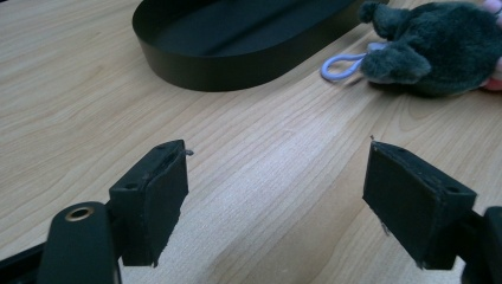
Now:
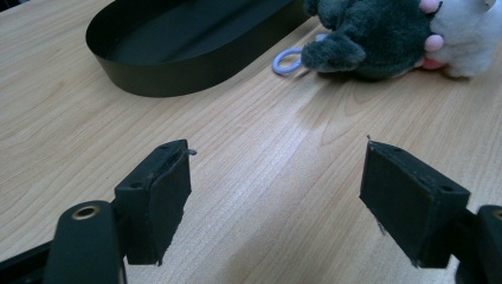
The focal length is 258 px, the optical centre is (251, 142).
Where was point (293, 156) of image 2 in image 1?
[345, 168]
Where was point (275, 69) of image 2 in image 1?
[323, 74]
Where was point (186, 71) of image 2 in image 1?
[235, 67]
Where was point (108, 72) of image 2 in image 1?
[151, 60]
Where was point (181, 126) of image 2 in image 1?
[225, 123]
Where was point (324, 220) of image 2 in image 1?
[382, 241]
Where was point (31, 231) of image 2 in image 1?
hidden
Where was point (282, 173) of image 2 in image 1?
[334, 185]
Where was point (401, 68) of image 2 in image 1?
[467, 86]
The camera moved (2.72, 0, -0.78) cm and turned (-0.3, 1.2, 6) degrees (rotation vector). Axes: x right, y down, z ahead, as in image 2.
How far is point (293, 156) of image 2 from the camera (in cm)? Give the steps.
Match in image 1: (345, 168)
Lens distortion: small
Corrected for the turn = (345, 168) rotated by (0.3, -1.2, -6) degrees = (341, 157)
Shift in x = 341 - 293 = 48 px
Pixels from centre = 341 - 251 = 90 px
Depth = (focal length · move right - pixels from centre · move ahead) / shift = (258 · 2.72 - 90 · (-0.78)) / 48 = (701.76 - (-70.2)) / 48 = 771.96 / 48 = 16.1 cm
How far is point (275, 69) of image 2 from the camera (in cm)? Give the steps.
Match in image 1: (323, 74)
Lens distortion: small
Corrected for the turn = (323, 74) rotated by (0.3, -1.2, -6) degrees = (310, 66)
Shift in x = 310 - 275 = 35 px
Pixels from centre = 310 - 251 = 59 px
Depth = (focal length · move right - pixels from centre · move ahead) / shift = (258 · 2.72 - 59 · (-0.78)) / 35 = (701.76 - (-46.02)) / 35 = 747.78 / 35 = 21.4 cm
